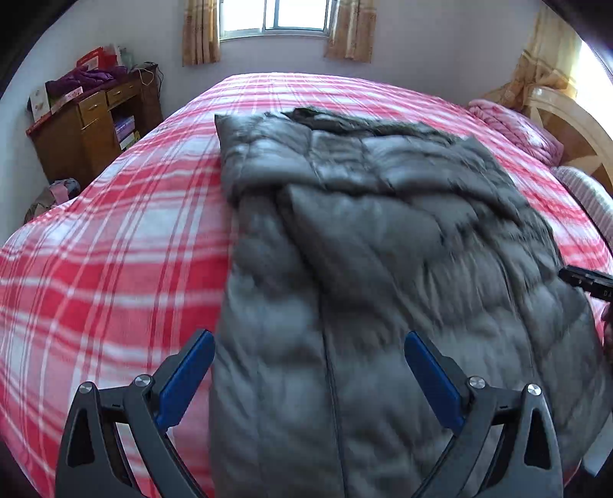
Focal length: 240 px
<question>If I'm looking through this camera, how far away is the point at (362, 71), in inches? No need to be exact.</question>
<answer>60 inches</answer>
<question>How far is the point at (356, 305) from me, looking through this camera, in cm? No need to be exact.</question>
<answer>13 centimeters</answer>
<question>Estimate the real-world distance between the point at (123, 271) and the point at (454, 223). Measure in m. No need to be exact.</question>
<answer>0.28 meters</answer>
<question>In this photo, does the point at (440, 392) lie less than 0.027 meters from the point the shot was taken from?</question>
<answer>No</answer>
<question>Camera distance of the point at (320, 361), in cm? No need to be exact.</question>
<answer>12 centimeters</answer>
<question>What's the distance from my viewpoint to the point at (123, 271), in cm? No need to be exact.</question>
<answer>15 centimeters</answer>
